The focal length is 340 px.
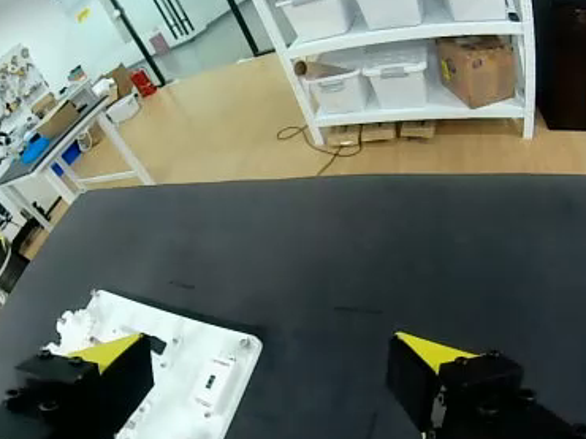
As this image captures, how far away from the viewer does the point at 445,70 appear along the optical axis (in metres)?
1.304

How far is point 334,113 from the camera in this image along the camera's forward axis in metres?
1.554

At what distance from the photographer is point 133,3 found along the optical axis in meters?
2.725

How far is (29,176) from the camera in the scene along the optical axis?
52.67 inches

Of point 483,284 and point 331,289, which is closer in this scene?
point 483,284

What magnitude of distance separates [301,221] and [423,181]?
14.9 centimetres

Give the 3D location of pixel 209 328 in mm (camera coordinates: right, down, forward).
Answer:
(-86, 113, 328)

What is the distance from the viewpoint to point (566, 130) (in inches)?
44.76

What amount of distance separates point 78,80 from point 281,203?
3963mm

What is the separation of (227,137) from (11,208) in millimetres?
2471

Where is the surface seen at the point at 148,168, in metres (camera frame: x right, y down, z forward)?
(-1.028, -0.364, 2.216)

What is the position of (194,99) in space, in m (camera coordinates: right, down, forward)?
(-0.895, -1.100, 2.827)

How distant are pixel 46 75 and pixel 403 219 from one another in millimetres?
4242

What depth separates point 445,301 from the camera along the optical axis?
0.855 feet

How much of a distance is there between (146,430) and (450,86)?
1609 mm

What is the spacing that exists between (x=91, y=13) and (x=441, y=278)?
14.127 feet

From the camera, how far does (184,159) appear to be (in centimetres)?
209.7

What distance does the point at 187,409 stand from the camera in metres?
0.268

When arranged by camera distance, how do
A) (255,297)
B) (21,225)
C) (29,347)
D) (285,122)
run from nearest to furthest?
(255,297), (29,347), (285,122), (21,225)

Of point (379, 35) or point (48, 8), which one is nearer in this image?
point (379, 35)

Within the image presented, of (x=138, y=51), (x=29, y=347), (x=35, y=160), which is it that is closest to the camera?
(x=29, y=347)

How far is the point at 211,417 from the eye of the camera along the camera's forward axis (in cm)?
25.5
